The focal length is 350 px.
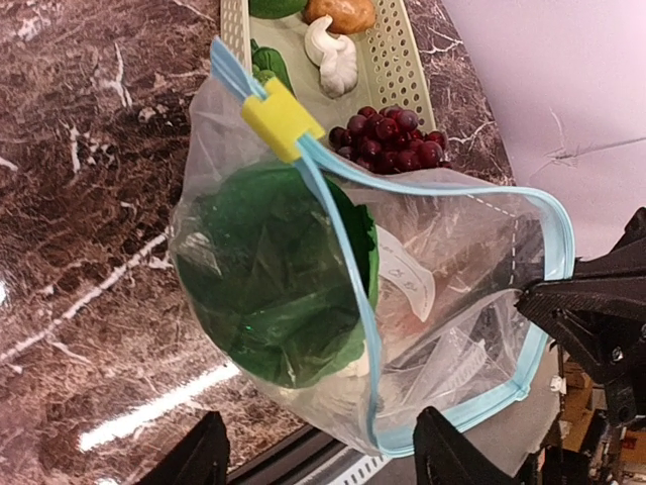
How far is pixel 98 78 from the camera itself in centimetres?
24.0

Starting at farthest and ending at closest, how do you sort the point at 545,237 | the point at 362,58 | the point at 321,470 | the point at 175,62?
the point at 362,58
the point at 321,470
the point at 175,62
the point at 545,237

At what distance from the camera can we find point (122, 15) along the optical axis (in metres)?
0.250

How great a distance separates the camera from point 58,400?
0.668ft

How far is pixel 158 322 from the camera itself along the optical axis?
0.258 m

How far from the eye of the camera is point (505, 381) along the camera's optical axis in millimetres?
144

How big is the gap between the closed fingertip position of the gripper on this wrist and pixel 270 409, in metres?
0.236

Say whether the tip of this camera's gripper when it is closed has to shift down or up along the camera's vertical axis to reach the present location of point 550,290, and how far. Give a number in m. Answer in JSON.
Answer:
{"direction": "up", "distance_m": 0.036}

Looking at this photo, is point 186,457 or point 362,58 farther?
point 362,58

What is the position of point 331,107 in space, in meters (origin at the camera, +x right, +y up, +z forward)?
(0.019, 0.151, 0.366)

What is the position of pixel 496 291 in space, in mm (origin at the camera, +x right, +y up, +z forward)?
(75, -20, 129)

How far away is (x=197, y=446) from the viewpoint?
7.1cm

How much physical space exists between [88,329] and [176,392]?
90mm

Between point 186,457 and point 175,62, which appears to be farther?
point 175,62

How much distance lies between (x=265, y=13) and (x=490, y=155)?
452 mm

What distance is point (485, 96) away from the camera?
0.583m

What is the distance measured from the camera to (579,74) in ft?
1.527

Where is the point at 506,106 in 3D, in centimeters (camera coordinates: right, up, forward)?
(40.4, 28.8, 61.4)

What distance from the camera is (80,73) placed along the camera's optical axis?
9.08 inches

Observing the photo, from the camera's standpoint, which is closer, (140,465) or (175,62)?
(140,465)

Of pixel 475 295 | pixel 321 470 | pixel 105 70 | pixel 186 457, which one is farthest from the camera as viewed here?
pixel 321 470

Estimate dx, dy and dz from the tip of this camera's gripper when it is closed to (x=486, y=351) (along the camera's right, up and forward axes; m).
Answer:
(0.077, 0.005, 0.049)

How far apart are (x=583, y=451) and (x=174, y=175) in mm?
3684

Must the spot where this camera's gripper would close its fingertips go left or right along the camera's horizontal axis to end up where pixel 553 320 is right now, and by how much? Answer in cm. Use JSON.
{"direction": "right", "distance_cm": 9.8}

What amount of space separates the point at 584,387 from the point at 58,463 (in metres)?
3.636

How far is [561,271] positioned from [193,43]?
1.144ft

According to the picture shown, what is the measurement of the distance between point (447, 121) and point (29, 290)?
565 mm
